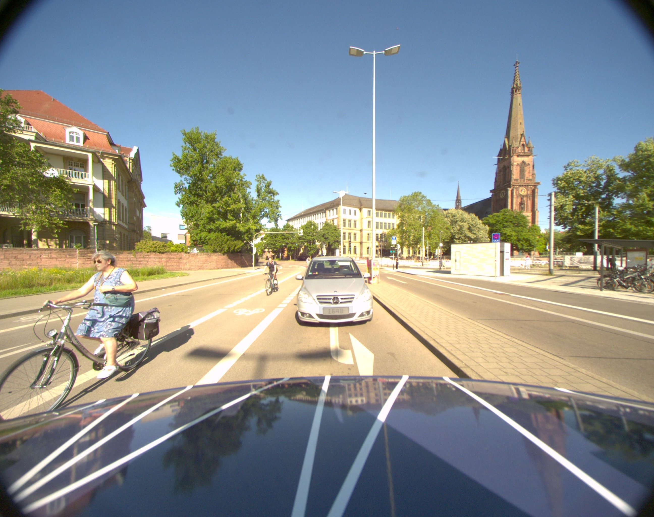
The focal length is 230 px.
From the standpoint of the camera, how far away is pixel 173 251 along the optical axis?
85.9 ft

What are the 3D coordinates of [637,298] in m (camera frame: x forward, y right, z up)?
(9.65, 12.99, -1.56)

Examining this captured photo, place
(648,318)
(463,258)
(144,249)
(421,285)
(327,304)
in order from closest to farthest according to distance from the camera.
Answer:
(327,304), (648,318), (421,285), (463,258), (144,249)

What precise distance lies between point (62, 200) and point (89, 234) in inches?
486

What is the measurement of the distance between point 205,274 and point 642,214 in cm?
6896

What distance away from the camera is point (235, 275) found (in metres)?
22.8

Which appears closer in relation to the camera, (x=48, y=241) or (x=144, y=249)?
(x=144, y=249)

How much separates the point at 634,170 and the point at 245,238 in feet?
210

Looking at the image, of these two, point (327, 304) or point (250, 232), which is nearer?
point (327, 304)

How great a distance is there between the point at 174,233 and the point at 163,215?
6414 mm

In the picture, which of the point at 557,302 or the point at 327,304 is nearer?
the point at 327,304

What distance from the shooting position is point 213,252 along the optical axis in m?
32.4

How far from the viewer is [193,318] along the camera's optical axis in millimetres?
6729

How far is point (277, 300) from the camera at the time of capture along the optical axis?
9.31m

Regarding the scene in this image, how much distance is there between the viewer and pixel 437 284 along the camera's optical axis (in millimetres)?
14267

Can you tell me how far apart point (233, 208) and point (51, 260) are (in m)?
18.0

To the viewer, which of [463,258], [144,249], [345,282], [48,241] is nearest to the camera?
[345,282]

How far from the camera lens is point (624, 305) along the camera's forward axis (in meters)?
8.09

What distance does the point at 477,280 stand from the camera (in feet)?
52.8

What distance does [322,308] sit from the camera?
4797mm

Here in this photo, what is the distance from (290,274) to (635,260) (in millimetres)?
34653

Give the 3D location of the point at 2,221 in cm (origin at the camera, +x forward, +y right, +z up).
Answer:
(2589, -3675, 446)

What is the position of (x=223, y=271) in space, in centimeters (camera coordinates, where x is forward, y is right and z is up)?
(2818, -1287, -129)
